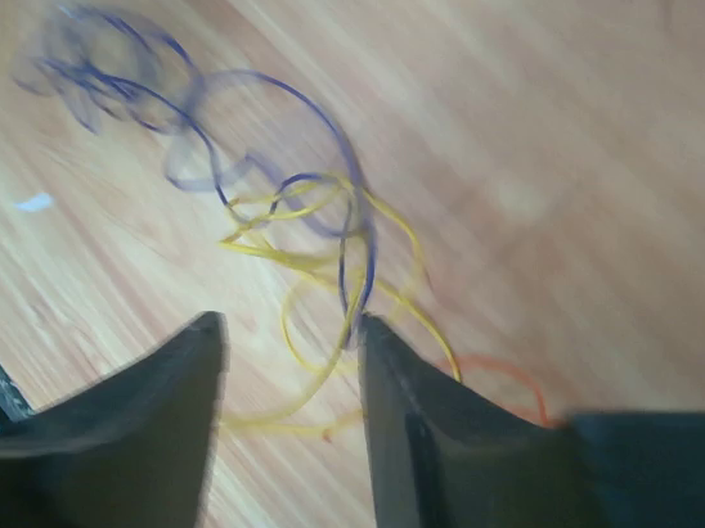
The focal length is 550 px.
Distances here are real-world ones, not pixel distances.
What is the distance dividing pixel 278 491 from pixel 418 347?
0.351ft

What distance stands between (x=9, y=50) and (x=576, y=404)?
33.0 cm

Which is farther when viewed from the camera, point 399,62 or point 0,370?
point 0,370

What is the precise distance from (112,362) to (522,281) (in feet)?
0.727

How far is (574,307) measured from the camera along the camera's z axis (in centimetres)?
19.8

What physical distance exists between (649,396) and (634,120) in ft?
0.302

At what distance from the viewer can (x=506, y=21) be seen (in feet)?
0.625

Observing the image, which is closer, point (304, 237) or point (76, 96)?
point (304, 237)

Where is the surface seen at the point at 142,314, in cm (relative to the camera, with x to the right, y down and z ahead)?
(-11.1, 2.6, 28.2)

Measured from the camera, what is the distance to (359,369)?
0.236 m

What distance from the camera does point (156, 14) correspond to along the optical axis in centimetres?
24.7

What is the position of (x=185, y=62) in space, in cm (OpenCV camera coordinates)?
(-7.6, -9.2, 24.5)

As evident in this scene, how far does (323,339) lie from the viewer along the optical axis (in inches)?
9.46

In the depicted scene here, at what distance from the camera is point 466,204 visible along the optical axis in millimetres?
206

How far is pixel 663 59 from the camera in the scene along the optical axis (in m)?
0.175

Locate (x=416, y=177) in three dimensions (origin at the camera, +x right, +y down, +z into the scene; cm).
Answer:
(2.4, -3.3, 21.2)

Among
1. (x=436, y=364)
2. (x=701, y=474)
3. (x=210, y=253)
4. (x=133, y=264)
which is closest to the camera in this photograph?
(x=701, y=474)

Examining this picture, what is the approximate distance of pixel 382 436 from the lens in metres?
0.103

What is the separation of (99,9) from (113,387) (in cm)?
23.9

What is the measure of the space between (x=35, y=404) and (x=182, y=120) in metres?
0.213

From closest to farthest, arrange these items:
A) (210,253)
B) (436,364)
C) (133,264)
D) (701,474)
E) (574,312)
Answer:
(701,474) < (574,312) < (436,364) < (210,253) < (133,264)

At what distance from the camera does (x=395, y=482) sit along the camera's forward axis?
88 mm

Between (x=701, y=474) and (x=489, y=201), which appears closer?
(x=701, y=474)
